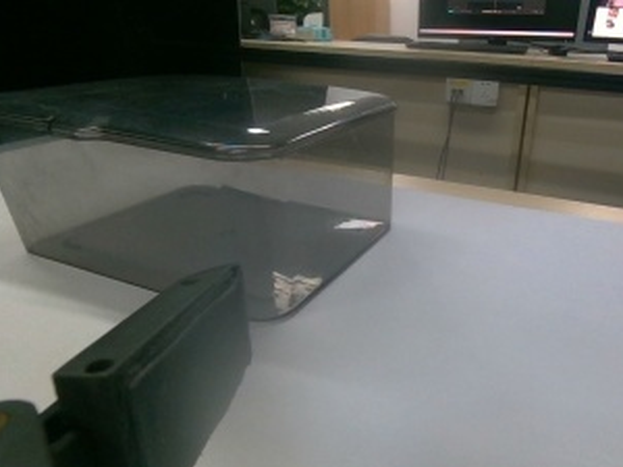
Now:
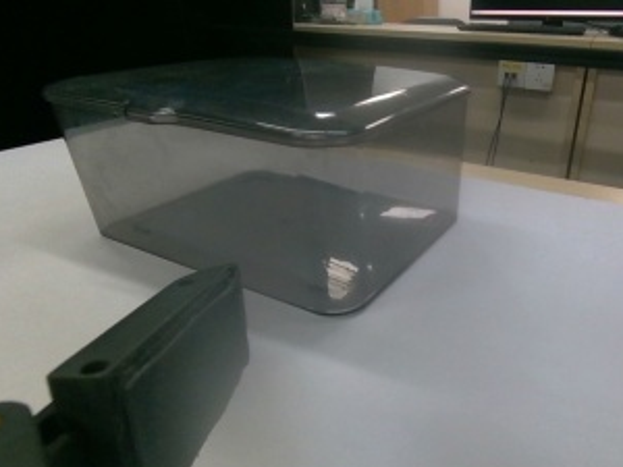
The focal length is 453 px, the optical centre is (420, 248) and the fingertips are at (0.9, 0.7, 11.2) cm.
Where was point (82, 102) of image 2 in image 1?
[5, 119]
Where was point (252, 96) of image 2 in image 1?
[179, 112]
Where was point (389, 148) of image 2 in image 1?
[315, 161]
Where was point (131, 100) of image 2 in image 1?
[56, 116]
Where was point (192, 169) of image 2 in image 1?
[120, 183]
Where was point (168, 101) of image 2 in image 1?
[94, 118]
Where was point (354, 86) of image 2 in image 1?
[281, 102]
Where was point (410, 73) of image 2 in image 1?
[339, 90]
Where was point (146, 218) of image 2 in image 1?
[75, 234]
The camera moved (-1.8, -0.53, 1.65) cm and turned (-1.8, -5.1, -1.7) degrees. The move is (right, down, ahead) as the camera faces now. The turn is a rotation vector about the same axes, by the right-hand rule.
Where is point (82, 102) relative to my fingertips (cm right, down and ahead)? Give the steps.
Same point in image 1: (5, 119)
Lens distortion: small
Corrected for the turn = (5, 119) rotated by (1.8, 5.1, 1.7) degrees = (74, 102)
Parallax in x = 74 - 82 = -8 px, too small to triangulate
Depth ≈ 25.7 cm
Right of the camera ≈ -19.4 cm
Down from the camera ≈ -8.4 cm
From the fingertips = (right, down, depth) - fingertips = (-19.4, -8.4, 25.7) - (0.9, 0.7, 11.2) = (-20.3, -9.1, 14.5) cm
Between the fingers? no
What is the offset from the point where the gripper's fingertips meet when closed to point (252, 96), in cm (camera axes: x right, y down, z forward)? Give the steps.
Same point in image 1: (179, 112)
Lens distortion: small
Corrected for the turn = (179, 112) rotated by (1.8, 5.1, 1.7) degrees = (231, 96)
Parallax in x = 231 - 252 = -21 px
Pixels from centre = 231 - 420 = -189 px
Depth = (focal length · move right - pixels from centre · move ahead) / parallax = (453 · (-1.8) - (-189) · 1.65) / (-21) = (-815.4 - (-311.85)) / (-21) = -503.55 / (-21) = 24.0 cm
Right of the camera = (x - centre x) · depth / focal length = (252 - 420) · 24.0 / 453 = -8.9 cm
Down from the camera = (y - centre y) · depth / focal length = (96 - 248) · 24.0 / 453 = -8.1 cm
From the fingertips = (right, down, depth) - fingertips = (-8.9, -8.1, 24.0) - (0.9, 0.7, 11.2) = (-9.8, -8.8, 12.8) cm
Between the fingers? no
